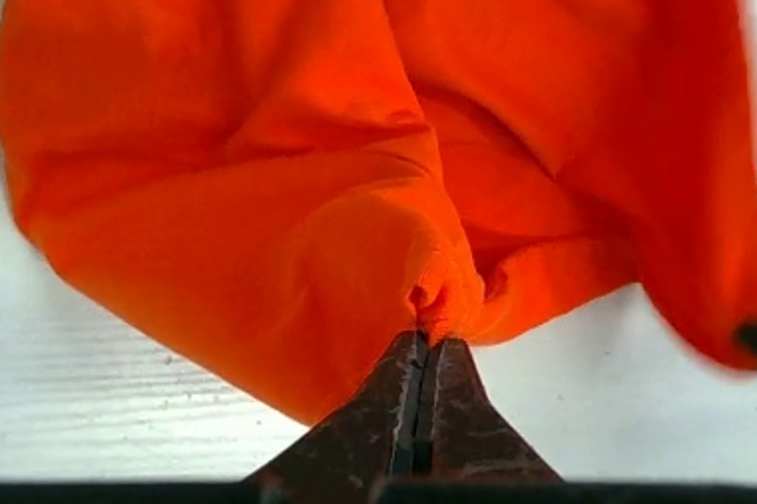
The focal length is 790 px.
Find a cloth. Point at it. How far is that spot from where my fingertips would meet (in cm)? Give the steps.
Where the fingertips would meet: pixel (433, 354), depth ≈ 14.9 cm
Cloth: pixel (341, 94), depth ≈ 28.0 cm
Ahead = object depth − fingertip depth = 28.0 − 14.9 = 13.1 cm
Right of the fingertips ≈ -3.7 cm
Down from the fingertips ≈ -7.8 cm
Total distance = √(ahead² + right² + down²) = √(13.1² + (-3.7)² + (-7.8)²) = 15.7 cm
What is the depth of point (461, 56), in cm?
32.8
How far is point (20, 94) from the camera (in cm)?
26.0
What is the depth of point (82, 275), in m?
0.268
